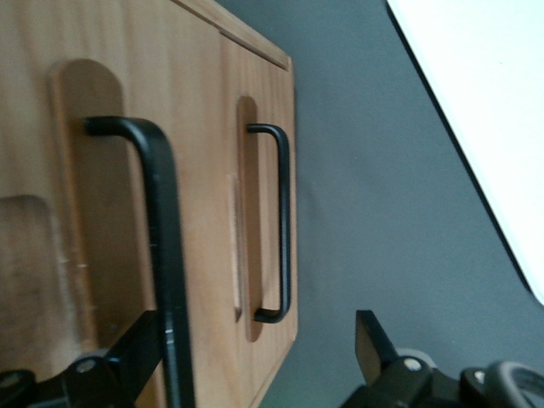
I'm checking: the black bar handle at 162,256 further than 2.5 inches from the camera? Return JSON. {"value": true}
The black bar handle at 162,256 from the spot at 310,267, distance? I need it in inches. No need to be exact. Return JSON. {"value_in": 12}
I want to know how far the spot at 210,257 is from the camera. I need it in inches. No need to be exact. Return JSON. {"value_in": 9}
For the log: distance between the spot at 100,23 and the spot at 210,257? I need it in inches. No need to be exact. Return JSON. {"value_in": 6}
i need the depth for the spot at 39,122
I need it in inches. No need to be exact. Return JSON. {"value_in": 4}
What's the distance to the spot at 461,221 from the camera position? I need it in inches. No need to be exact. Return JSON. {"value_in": 13}
